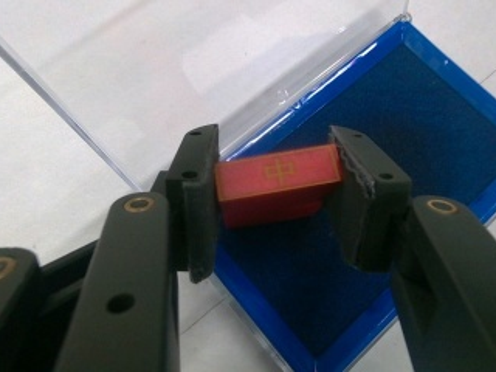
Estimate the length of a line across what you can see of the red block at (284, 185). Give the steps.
True span ≈ 3.1 cm
Edge pixels: (218, 197), (343, 175)
Span in the image = sqrt((343 - 218)^2 + (197 - 175)^2) = 127 px
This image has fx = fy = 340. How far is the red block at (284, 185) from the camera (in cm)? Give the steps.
Distance = focal length * true span / span in the image = 340 * 3.1 / 127 = 8.3 cm
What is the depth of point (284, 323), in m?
0.115
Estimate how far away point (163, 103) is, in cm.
15.3
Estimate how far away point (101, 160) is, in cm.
14.5
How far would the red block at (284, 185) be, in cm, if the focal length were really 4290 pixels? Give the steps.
Distance = focal length * true span / span in the image = 4290 * 3.1 / 127 = 104.7 cm
